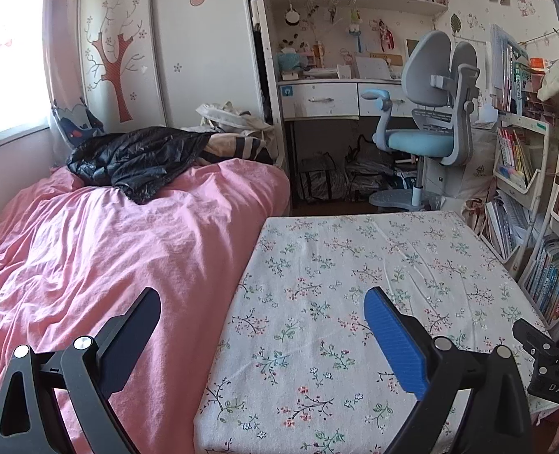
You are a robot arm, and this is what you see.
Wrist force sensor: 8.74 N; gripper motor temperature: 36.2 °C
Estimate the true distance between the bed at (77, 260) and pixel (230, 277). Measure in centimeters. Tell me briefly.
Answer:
Pixel (230, 277) lies at a distance from the bed at (77, 260) of about 36.7 cm.
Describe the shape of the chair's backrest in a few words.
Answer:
Two rounded, upright pads
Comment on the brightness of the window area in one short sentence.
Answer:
The window at the left is overexposed and looks almost pure white.
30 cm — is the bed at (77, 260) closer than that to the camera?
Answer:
No.
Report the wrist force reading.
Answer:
8.74 N
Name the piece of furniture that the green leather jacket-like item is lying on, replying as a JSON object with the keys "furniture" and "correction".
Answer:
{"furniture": "bed", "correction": "The jacket-like item is black, not green."}
